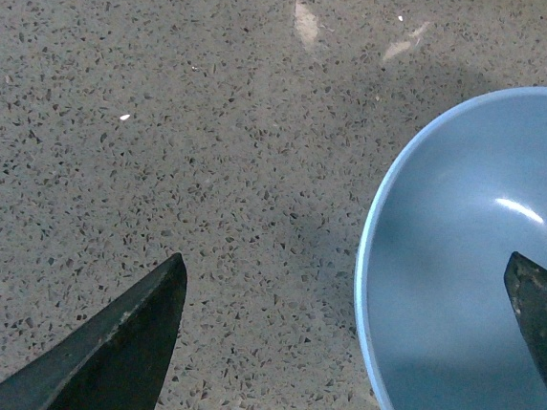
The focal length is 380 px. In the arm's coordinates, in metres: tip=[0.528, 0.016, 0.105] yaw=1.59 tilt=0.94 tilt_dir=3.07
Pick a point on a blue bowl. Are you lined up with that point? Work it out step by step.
Blue bowl: pixel (507, 175)
Spot straight below the gripper: (308, 295)
Gap right in the image ≈ 0.081 m
Gap up in the image ≈ 0.047 m
Image right, in the arm's axes = (cos(yaw), sin(yaw)) = (cos(1.59), sin(1.59)) = (-0.019, 1.000)
Image up, in the arm's axes = (-sin(yaw), cos(yaw)) = (-1.000, -0.019)
Move = gap right * image right + gap up * image up = 0.081 * (-0.019, 1.000) + 0.047 * (-1.000, -0.019) = (-0.049, 0.080) m
Target = tip + move = (0.528, 0.016) + (-0.049, 0.080) = (0.479, 0.096) m
Distance to move = sqrt((-0.049)^2 + 0.080^2) = 0.094 m
Lined up (within 0.02 m)? 0.094 >= 0.02, so no
